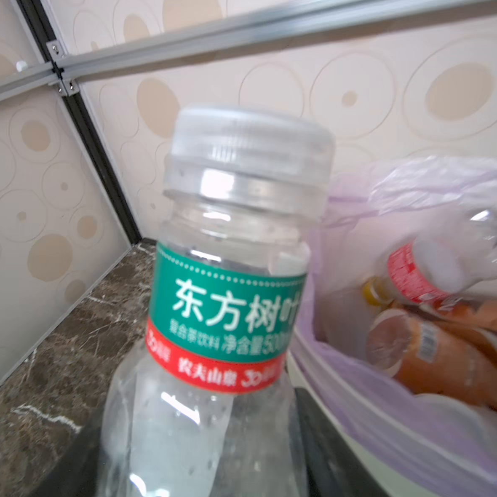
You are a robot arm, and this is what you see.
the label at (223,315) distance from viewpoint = 6.5 cm
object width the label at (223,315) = 3.7 cm
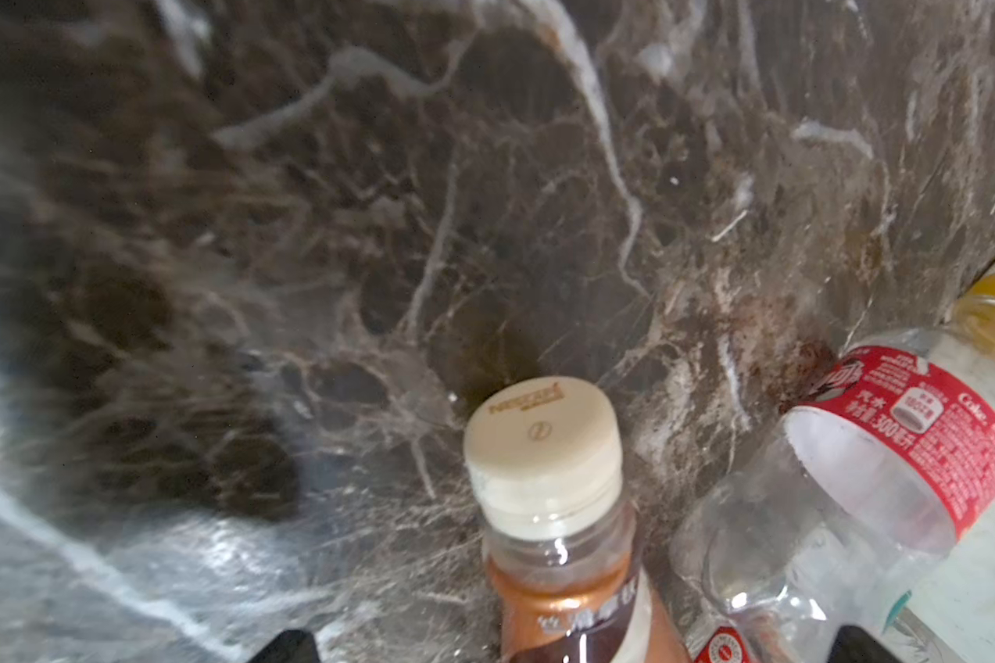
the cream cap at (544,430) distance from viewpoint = 10.3 cm
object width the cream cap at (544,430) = 3.0 cm
